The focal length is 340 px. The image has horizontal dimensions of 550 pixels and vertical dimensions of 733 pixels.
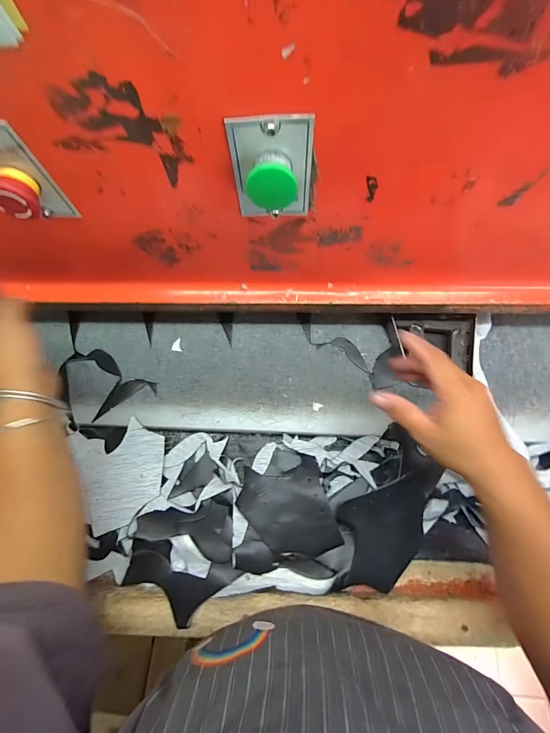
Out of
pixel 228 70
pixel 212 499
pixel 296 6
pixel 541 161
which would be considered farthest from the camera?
pixel 212 499

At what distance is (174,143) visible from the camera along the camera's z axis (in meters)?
0.252

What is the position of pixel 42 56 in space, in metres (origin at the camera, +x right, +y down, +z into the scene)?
(-0.136, -0.181, 0.202)

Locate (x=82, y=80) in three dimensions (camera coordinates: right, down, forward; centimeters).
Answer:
(-11.8, -17.5, 21.3)

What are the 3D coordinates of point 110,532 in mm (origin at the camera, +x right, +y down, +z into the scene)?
(-203, 206, 423)

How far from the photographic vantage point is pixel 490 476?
0.954 ft

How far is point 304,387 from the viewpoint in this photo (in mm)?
469

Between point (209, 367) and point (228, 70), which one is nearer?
point (228, 70)

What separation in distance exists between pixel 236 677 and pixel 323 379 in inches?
12.83

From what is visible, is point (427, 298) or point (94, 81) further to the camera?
point (427, 298)

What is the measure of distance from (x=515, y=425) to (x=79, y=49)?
0.545 m

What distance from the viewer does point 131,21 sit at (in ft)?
0.604

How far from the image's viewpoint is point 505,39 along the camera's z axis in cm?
18.9

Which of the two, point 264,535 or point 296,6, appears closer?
point 296,6

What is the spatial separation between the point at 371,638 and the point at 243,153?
0.377 metres

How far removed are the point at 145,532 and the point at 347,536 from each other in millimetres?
247

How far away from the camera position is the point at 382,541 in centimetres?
40.2

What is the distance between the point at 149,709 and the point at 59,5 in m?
0.398

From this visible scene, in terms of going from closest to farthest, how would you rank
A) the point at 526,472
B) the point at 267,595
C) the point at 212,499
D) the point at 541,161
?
the point at 541,161 → the point at 526,472 → the point at 267,595 → the point at 212,499

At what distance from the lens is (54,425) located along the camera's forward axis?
337 millimetres

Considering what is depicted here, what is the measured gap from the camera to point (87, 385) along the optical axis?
476 mm

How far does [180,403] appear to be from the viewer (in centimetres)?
46.5

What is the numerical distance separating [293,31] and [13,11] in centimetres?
14.7
